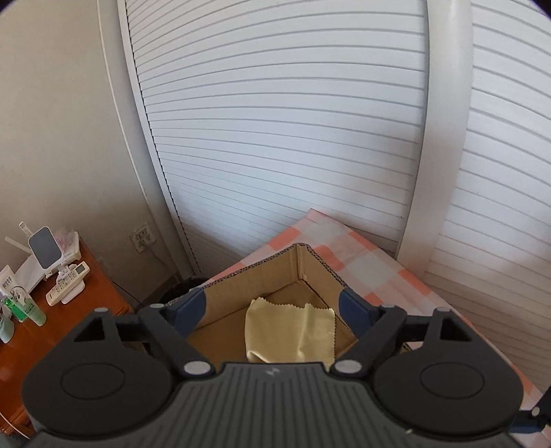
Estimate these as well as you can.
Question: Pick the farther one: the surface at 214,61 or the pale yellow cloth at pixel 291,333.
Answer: The surface at 214,61.

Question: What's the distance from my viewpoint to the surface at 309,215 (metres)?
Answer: 0.465 metres.

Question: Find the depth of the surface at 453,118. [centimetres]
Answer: 20.7 centimetres.

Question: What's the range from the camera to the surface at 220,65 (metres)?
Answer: 0.396 metres.

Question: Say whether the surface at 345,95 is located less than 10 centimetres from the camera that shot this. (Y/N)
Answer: N.

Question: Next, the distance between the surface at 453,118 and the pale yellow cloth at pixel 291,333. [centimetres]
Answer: 30.1 centimetres.

